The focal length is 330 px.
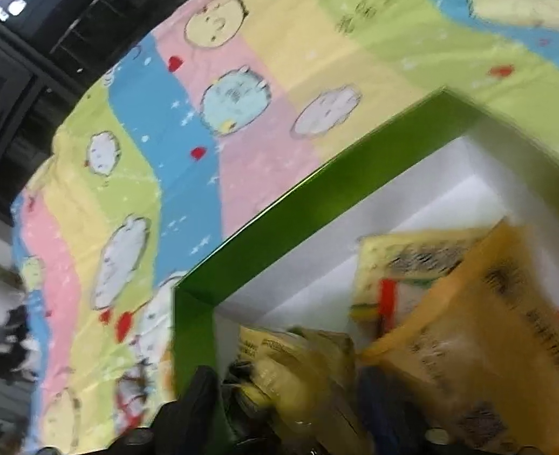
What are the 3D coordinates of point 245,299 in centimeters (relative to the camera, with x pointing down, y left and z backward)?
(4.8, 2.3, -21.8)

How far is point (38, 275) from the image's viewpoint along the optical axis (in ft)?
1.905

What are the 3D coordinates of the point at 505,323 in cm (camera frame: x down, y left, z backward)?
(2.8, -7.3, -8.6)

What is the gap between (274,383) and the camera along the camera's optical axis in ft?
0.322

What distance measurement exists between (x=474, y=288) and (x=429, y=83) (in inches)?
9.83

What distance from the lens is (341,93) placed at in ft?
1.135

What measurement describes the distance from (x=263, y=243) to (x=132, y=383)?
0.211 m

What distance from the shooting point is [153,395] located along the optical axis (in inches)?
9.74

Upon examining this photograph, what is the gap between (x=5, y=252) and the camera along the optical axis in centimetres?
108.7

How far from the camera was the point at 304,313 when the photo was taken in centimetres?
21.4

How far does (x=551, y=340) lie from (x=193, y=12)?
1.922 ft

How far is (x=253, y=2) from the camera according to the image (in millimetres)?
416

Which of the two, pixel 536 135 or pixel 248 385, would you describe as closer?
pixel 248 385

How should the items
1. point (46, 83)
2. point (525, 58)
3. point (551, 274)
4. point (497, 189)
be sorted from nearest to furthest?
point (551, 274), point (497, 189), point (525, 58), point (46, 83)

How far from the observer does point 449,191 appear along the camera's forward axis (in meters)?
0.194

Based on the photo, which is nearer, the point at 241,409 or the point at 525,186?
the point at 241,409

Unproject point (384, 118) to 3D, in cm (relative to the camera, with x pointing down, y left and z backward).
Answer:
(-10.2, -9.3, -28.0)

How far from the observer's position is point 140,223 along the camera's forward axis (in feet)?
1.653

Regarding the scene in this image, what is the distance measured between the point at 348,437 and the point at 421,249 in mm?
109

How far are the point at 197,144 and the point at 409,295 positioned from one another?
41.9cm

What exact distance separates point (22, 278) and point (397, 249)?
30.47 inches

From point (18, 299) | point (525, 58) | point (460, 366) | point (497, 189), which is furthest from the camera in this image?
point (18, 299)

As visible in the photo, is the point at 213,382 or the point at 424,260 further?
the point at 424,260
